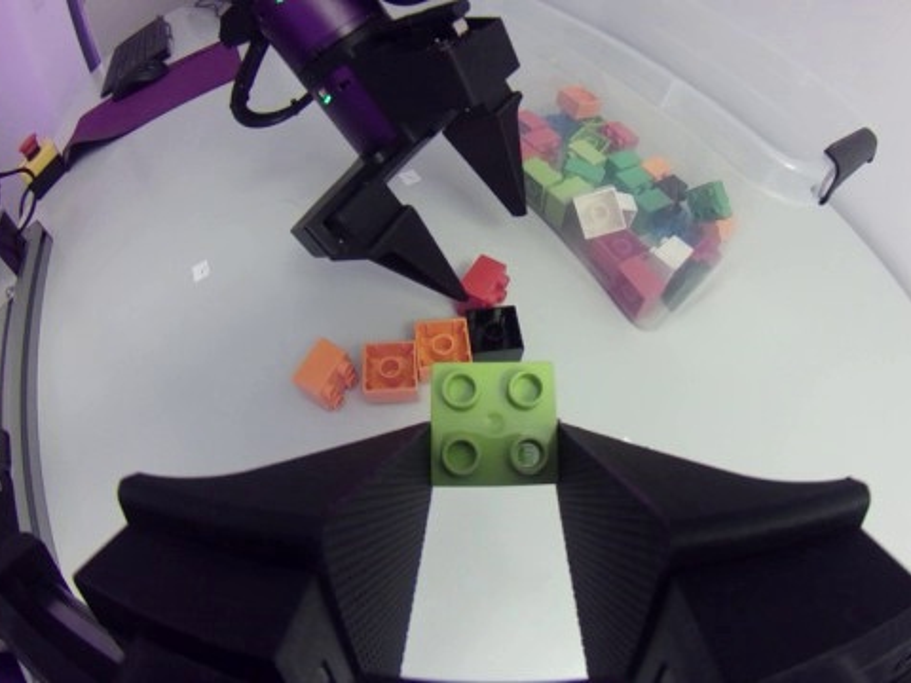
Judging by the image, how wide do you think the light green duplo brick at column 494, row 422 is? I need it in m. Answer: 0.029 m
Camera-to-loose bricks at column 386, row 365 range? I need it in m. Answer: 0.246 m
Next, the distance between the container at column 803, row 190 and the light green duplo brick at column 494, row 422. I need it in m. Answer: 0.152 m
